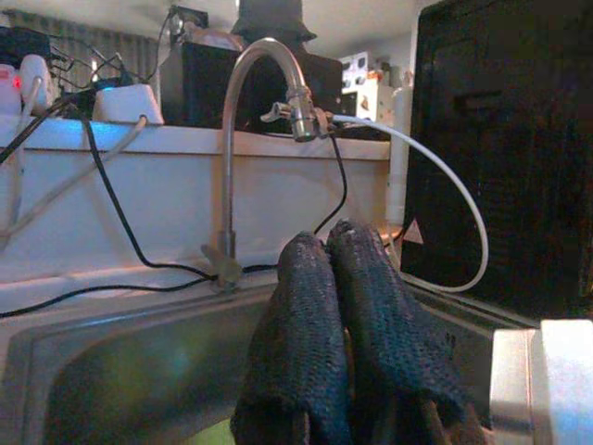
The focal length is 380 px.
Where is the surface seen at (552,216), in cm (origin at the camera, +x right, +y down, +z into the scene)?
(31.6, -1.1, 46.1)

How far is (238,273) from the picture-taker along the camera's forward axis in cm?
53.1

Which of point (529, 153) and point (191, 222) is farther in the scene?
point (191, 222)

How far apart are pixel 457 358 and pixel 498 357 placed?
43.9cm

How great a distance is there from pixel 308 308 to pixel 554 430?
0.226ft

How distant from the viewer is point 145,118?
1.518ft

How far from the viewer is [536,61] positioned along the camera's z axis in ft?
1.497

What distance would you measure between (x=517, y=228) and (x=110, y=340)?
1.731 ft

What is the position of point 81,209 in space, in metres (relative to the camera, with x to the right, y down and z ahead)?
(-0.276, -0.021, 0.474)

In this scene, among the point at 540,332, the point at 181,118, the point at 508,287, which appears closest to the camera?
the point at 540,332

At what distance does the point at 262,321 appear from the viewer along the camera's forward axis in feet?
0.230

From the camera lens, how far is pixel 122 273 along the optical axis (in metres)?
0.516

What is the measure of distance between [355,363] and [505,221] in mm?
525

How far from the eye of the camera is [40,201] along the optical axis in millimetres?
446

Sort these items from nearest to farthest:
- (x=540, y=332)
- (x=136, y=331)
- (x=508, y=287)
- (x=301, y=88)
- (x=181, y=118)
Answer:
(x=540, y=332) → (x=301, y=88) → (x=136, y=331) → (x=508, y=287) → (x=181, y=118)

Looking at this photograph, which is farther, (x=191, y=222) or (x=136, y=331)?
(x=191, y=222)

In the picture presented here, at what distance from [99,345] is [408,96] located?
574mm

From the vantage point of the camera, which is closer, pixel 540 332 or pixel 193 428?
pixel 540 332

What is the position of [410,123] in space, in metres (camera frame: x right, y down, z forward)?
(0.185, -0.168, 0.619)

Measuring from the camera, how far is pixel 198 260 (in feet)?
1.867

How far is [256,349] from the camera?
0.211 feet

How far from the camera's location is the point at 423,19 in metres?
0.580

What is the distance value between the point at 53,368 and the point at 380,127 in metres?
0.426
